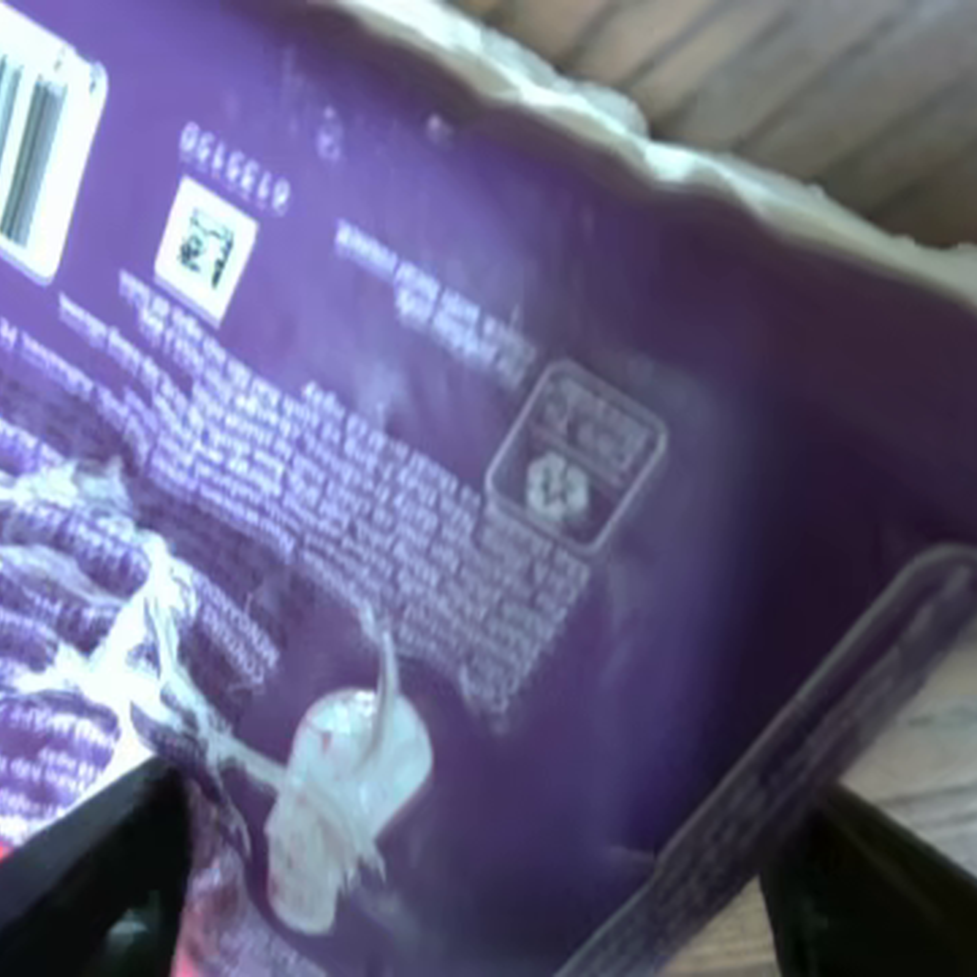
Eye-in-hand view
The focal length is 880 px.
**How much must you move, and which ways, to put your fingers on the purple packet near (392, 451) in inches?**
0.3 in left, 1.5 in up, 0.3 in forward.

